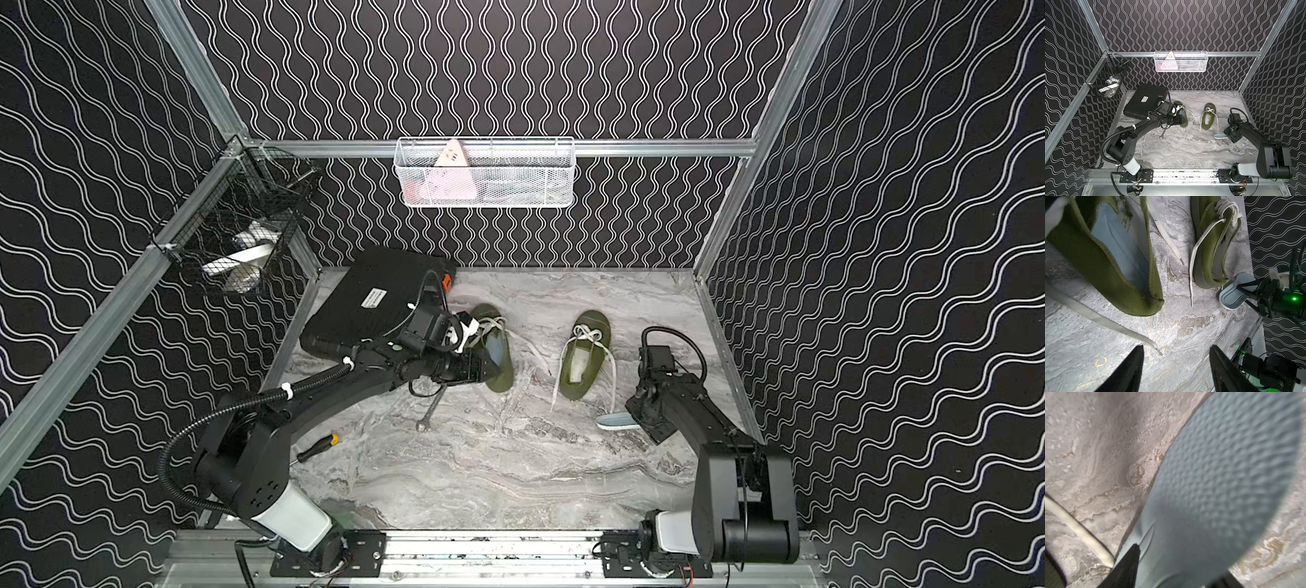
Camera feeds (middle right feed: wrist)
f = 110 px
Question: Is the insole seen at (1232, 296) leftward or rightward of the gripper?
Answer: right

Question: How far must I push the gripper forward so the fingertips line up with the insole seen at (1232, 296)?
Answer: approximately 237 mm

